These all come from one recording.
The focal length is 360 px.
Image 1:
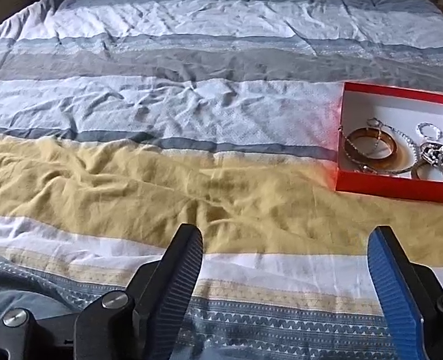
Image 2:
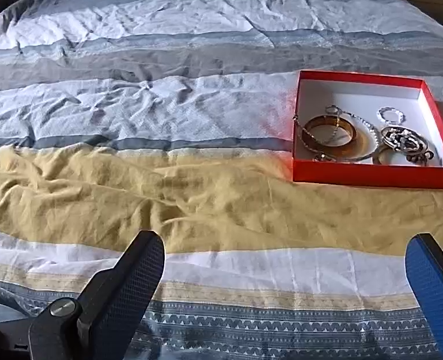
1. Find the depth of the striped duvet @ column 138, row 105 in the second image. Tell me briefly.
0.566 meters from the camera.
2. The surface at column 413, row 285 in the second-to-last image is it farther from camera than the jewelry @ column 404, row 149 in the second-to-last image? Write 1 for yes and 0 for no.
0
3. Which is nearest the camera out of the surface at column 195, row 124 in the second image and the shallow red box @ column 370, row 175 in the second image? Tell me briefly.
The shallow red box @ column 370, row 175 in the second image, I think.
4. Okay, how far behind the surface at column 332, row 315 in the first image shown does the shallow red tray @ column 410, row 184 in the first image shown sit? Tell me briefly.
Approximately 0.089 meters.
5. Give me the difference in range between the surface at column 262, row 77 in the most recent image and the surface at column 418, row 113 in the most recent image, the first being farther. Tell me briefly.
Around 0.112 meters deeper.
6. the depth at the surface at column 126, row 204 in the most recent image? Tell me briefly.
That's 0.399 meters.
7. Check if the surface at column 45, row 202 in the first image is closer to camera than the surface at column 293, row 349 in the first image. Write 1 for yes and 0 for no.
0
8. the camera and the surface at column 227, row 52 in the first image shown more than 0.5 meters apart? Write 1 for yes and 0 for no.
1
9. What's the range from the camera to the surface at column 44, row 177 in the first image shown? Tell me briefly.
I'd say 0.461 meters.
